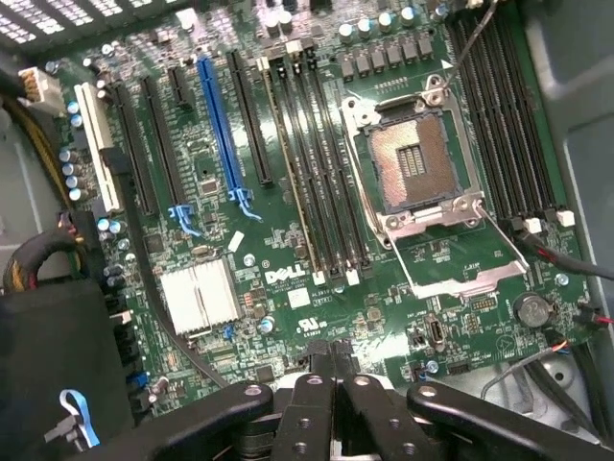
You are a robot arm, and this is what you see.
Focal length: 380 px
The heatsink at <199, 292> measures 1.8 inches across.
